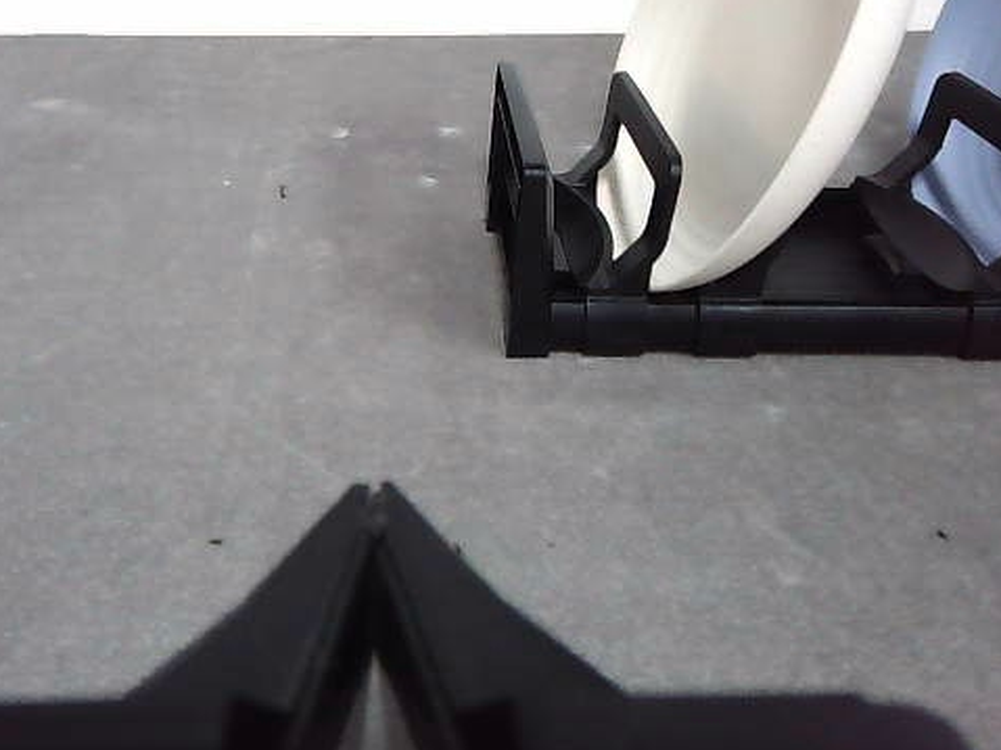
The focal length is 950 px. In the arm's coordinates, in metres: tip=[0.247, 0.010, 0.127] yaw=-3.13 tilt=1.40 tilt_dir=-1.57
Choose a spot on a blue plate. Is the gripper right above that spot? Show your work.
Blue plate: at (987, 72)
Going straight down, the gripper lands: below the image
Offset right in the image ≈ 0.269 m
Offset up in the image ≈ 0.320 m
Image right, in the arm's axes = (cos(yaw), sin(yaw)) = (cos(-3.13), sin(-3.13)) = (-1.000, -0.012)
Image up, in the arm's axes = (-sin(yaw), cos(yaw)) = (0.012, -1.000)
Move = offset right × image right + offset up × image up = 0.269 × (-1.000, -0.012) + 0.320 × (0.012, -1.000) = (-0.265, -0.323) m
Goal = tip + move = (0.247, 0.010) + (-0.265, -0.323) = (-0.018, -0.313) m
Length of the move = √((-0.265)² + (-0.323)²) = 0.418 m
Lined up (within 0.02 m)? 0.418 ≥ 0.02, so no
